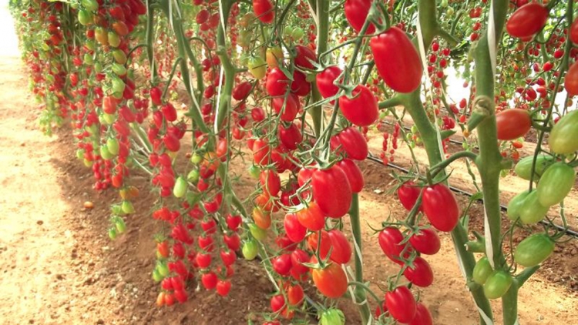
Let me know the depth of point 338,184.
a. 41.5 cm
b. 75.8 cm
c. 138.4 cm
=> a. 41.5 cm
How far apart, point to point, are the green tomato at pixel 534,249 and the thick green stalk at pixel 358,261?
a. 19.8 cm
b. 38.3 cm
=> a. 19.8 cm
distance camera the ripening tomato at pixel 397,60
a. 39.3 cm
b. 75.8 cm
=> a. 39.3 cm
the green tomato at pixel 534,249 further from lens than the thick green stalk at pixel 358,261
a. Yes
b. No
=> b. No
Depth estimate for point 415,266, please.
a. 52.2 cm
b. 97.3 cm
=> a. 52.2 cm
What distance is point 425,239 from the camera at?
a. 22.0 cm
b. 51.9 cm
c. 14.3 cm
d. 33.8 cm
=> b. 51.9 cm
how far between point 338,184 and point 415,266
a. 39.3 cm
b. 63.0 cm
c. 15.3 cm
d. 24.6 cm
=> c. 15.3 cm
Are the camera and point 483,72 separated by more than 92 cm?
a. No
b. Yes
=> a. No
